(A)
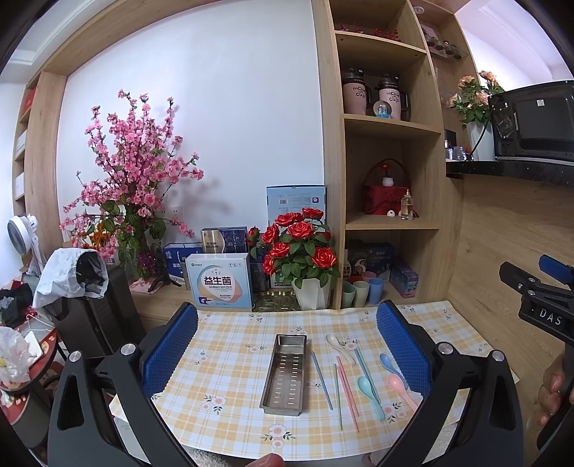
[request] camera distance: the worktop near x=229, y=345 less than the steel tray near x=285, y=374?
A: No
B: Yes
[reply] A
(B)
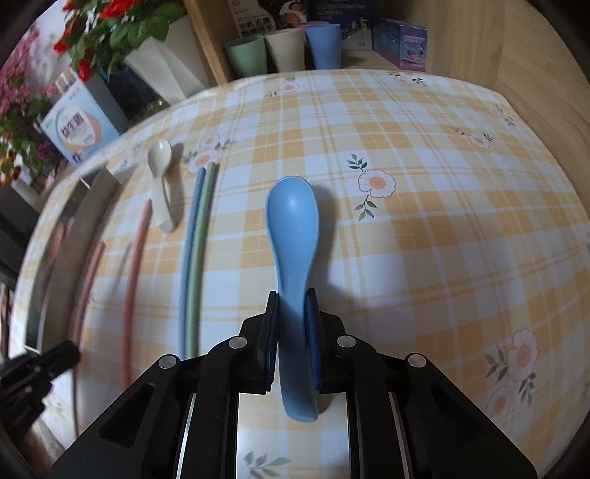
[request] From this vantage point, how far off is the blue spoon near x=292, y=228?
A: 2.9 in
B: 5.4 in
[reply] B
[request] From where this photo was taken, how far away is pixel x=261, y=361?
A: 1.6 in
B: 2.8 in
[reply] B
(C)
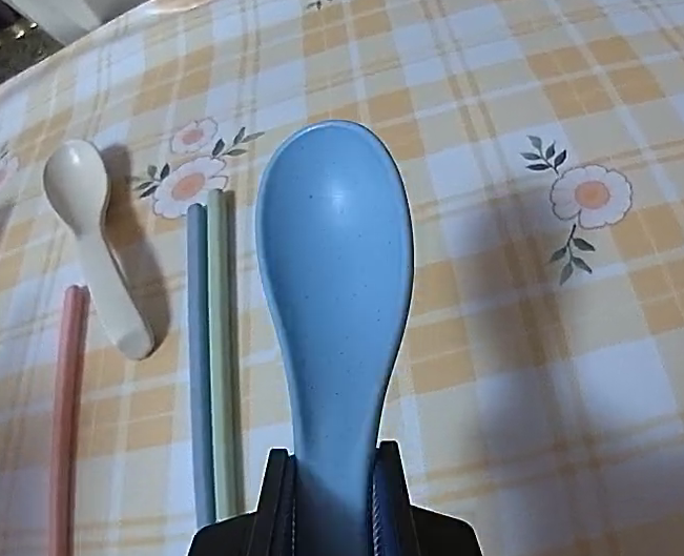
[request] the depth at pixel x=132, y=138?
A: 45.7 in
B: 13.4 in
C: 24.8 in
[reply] B
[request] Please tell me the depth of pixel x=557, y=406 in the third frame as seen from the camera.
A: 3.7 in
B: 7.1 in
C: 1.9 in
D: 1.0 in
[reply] B
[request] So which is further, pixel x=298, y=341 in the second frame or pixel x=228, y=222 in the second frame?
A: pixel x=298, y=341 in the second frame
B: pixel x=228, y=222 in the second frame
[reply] B
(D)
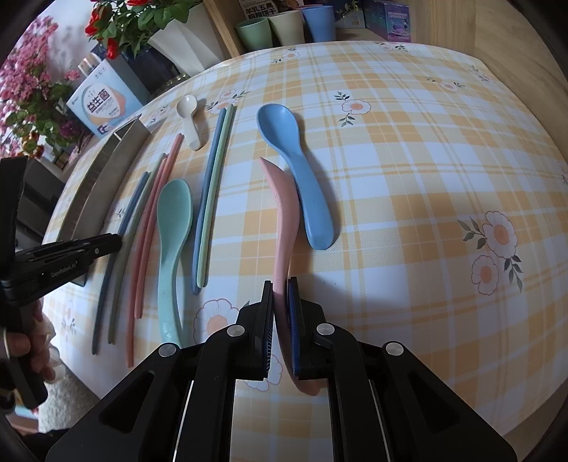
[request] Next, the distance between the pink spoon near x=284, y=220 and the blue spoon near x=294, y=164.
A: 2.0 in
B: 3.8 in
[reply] A
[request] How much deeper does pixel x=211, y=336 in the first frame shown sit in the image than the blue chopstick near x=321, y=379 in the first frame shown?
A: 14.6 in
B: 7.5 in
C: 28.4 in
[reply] B
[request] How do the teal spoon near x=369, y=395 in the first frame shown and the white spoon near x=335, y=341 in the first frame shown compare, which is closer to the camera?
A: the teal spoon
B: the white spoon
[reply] A
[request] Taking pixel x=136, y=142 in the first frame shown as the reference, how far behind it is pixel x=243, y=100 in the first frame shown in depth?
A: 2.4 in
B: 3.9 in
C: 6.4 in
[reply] C
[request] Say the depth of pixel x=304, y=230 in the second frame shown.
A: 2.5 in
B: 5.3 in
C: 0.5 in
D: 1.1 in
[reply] B
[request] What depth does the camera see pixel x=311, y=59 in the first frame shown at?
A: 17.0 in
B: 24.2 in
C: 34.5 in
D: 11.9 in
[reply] C
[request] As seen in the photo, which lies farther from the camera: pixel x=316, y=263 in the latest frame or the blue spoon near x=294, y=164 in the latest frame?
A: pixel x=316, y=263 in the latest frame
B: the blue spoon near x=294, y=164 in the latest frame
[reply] B
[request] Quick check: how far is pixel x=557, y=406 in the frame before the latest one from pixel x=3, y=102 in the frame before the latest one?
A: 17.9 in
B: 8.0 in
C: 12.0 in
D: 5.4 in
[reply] A
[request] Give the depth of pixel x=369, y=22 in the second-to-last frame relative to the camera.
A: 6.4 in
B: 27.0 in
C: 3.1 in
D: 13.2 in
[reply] D
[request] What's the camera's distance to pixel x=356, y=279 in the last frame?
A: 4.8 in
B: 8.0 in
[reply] A
